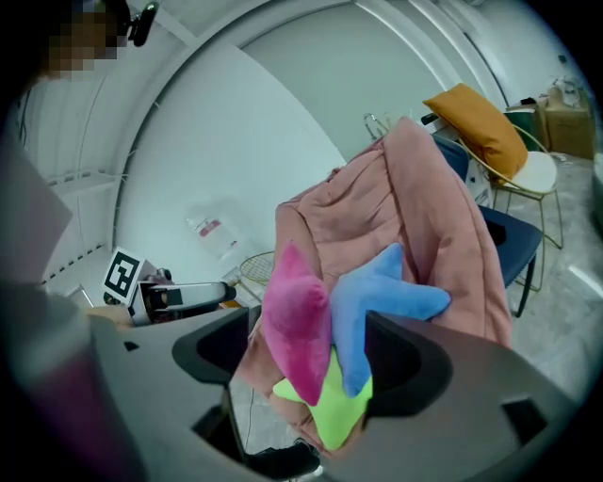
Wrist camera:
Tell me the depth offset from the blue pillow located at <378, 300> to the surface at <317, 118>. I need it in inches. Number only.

26.2

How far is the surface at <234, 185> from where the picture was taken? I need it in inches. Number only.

41.2

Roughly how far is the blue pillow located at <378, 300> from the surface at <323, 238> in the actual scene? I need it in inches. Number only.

13.4

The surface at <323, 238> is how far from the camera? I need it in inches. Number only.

21.4

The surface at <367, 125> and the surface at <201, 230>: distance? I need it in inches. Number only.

57.7

